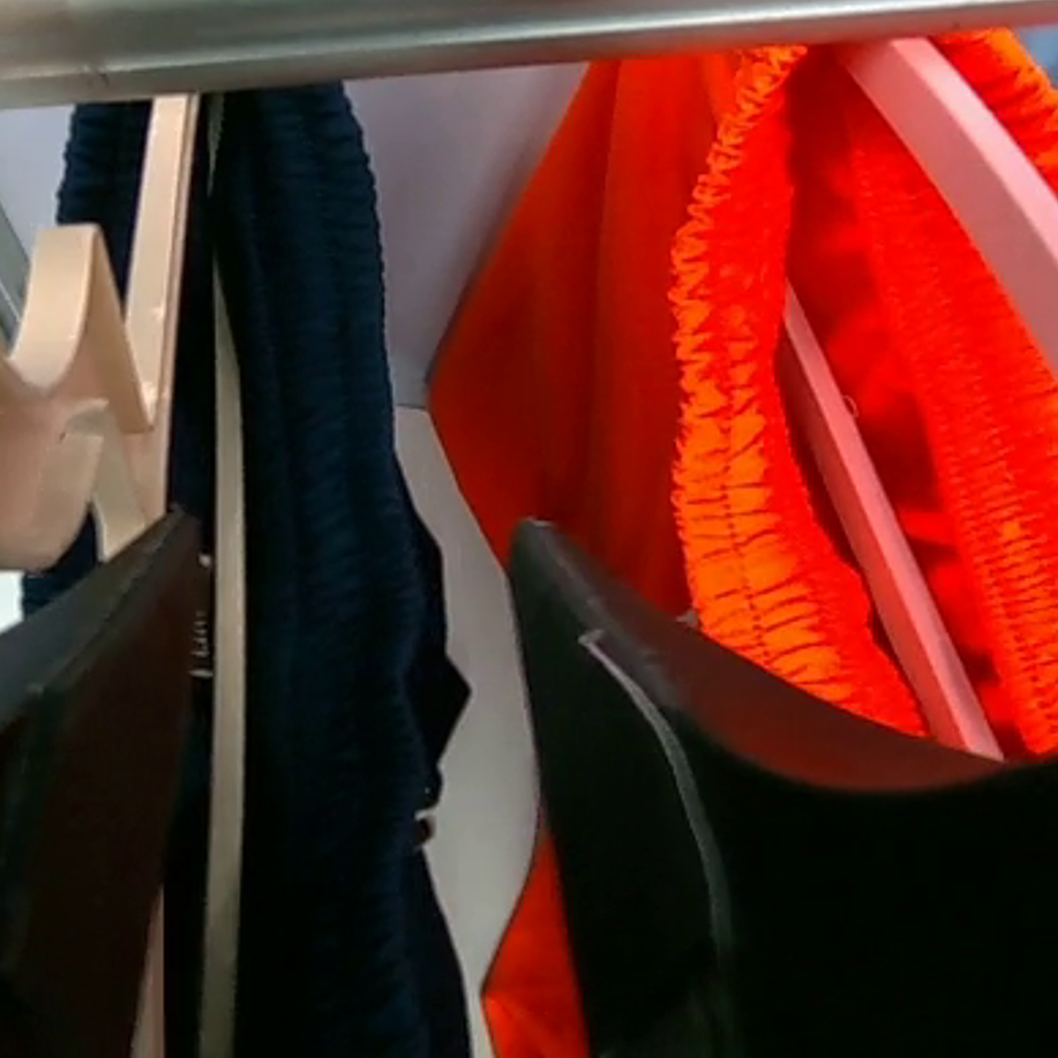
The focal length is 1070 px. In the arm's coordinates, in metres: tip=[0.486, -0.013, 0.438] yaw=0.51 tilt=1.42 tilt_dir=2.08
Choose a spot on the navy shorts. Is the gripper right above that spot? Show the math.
Navy shorts: pixel (317, 568)
Going straight down, the gripper lands at: (361, 551)
Gap right in the picture ≈ -0.006 m
Gap up in the picture ≈ 0.005 m
Picture right, in the arm's axes = (cos(yaw), sin(yaw)) = (cos(0.51), sin(0.51)) = (0.873, 0.488)
Picture up, in the arm's axes = (-sin(yaw), cos(yaw)) = (-0.488, 0.873)
Move = gap right · picture right + gap up · picture up = -0.006 · (0.873, 0.488) + 0.005 · (-0.488, 0.873) = (-0.008, 0.001) m
New position = tip + move = (0.486, -0.013) + (-0.008, 0.001) = (0.478, -0.012) m
Distance to move = √((-0.008)² + 0.001²) = 0.008 m
Lined up (within 0.02 m)? 0.008 < 0.02, so yes
